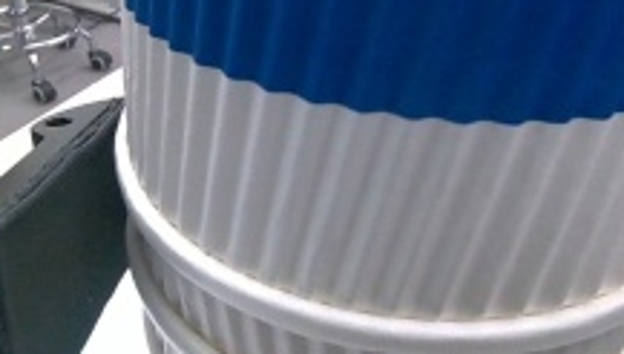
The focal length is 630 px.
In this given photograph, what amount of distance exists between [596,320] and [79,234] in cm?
5.9

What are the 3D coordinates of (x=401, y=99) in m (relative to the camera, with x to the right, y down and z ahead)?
(0.006, -0.005, 0.043)

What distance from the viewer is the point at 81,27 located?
6.657 feet

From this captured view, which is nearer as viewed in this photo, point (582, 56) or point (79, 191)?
point (582, 56)

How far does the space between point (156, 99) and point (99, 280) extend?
39 millimetres

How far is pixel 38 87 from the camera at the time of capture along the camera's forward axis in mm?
1672

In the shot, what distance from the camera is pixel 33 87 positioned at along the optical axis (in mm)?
1696

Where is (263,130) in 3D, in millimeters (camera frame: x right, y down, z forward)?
(-4, -4, 48)

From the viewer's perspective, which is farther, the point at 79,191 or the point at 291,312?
the point at 79,191

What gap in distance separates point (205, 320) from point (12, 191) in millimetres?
26

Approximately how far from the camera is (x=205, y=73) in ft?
0.158

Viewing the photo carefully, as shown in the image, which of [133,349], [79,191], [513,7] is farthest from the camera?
[133,349]

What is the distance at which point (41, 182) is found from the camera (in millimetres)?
71

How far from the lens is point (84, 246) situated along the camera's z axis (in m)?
0.080

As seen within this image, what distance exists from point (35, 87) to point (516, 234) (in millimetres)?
1809

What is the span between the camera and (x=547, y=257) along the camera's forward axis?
0.163 ft

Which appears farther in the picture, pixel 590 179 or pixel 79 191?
pixel 79 191

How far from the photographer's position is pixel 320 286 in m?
0.052

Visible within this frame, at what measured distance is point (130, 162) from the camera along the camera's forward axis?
0.220 feet

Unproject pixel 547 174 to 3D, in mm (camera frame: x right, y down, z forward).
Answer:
(17, 0, 46)

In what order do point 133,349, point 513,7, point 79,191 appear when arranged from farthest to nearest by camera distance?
point 133,349 → point 79,191 → point 513,7

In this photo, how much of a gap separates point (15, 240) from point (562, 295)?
5.3 centimetres
